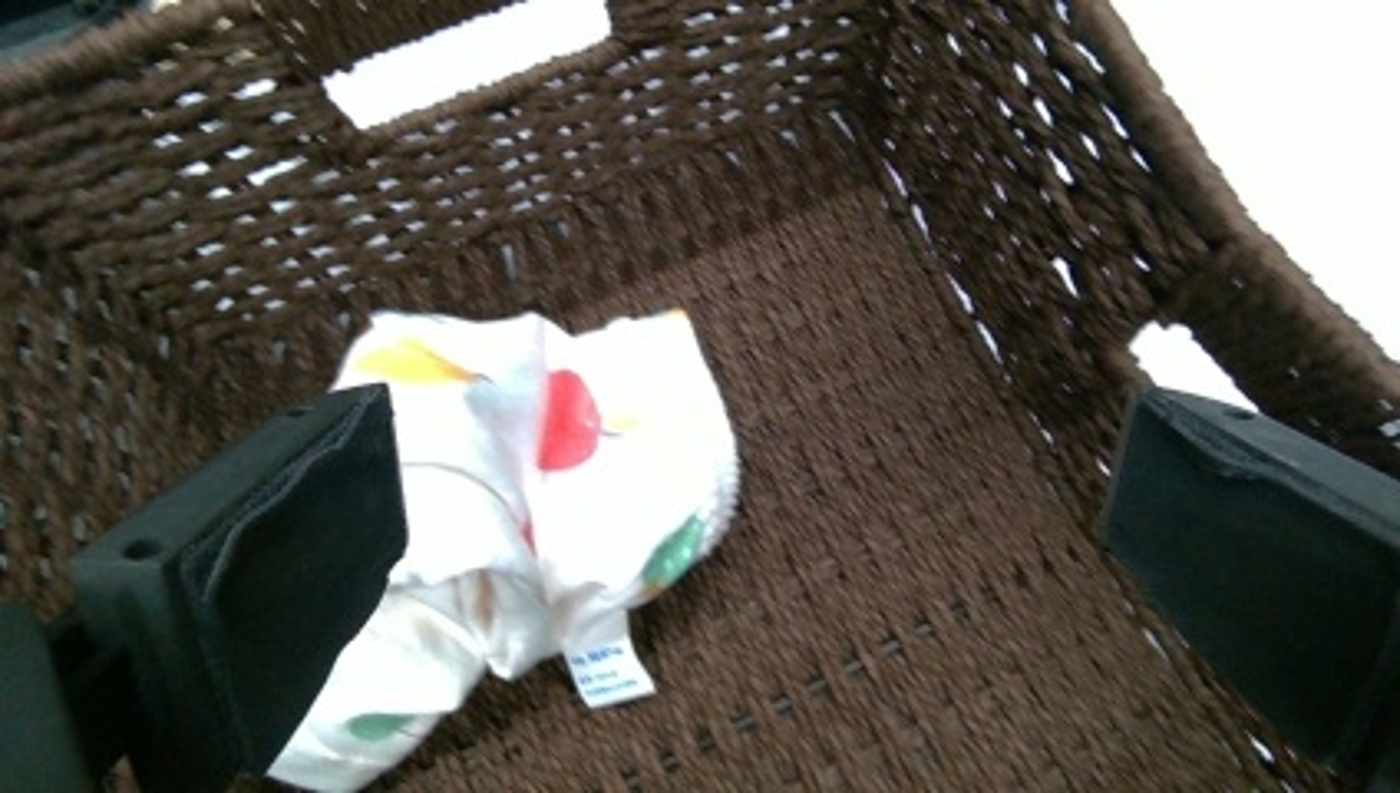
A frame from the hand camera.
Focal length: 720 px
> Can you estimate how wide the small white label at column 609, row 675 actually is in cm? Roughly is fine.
2
